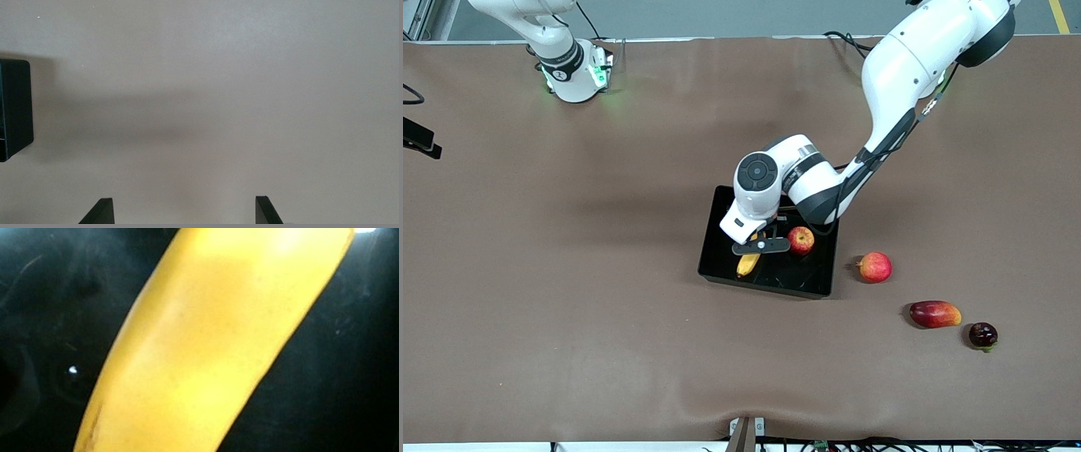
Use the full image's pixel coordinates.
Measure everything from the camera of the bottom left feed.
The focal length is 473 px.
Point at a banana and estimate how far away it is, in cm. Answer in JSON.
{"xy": [224, 329], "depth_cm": 10.8}
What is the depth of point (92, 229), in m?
0.202
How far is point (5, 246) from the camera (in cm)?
20.5
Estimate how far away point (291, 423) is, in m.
0.215
